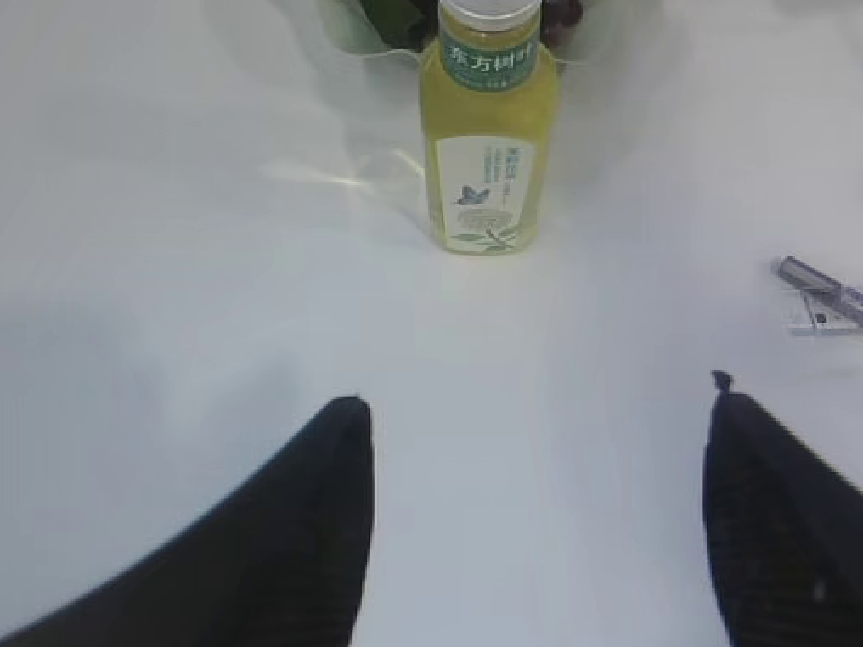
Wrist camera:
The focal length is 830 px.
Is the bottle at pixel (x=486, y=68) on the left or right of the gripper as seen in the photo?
left
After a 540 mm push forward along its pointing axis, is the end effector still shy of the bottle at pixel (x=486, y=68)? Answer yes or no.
no
